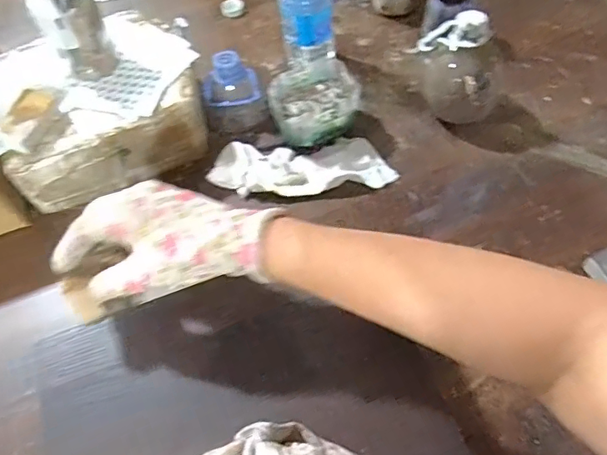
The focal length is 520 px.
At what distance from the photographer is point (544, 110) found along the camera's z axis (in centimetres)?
68.2

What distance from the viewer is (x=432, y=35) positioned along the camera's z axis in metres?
0.63

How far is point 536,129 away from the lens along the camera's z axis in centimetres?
64.6

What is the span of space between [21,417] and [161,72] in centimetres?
39.7

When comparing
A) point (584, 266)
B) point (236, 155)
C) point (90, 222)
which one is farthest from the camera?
point (236, 155)

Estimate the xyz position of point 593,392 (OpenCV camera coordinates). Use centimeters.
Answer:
(15.1, 8.6, 26.9)

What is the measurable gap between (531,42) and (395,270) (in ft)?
1.83

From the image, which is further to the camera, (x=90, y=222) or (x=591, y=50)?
(x=591, y=50)

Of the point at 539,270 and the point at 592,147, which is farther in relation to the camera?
the point at 592,147

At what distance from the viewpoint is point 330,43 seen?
719mm

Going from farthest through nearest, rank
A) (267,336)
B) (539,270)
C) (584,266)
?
(584,266), (267,336), (539,270)

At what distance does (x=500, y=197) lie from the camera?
24.22 inches

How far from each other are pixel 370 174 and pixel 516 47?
308 millimetres

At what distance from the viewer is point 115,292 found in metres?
0.36

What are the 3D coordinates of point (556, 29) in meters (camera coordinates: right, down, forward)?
(0.348, -0.272, 0.711)

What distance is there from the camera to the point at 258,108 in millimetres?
670

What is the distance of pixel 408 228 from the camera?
23.94 inches

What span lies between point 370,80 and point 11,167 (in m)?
0.46

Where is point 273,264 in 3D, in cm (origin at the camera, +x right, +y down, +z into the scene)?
(-1.9, 2.4, 33.0)

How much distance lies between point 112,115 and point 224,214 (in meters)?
0.31

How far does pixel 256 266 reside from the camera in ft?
1.09

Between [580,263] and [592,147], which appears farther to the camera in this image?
[592,147]

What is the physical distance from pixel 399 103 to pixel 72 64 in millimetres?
411
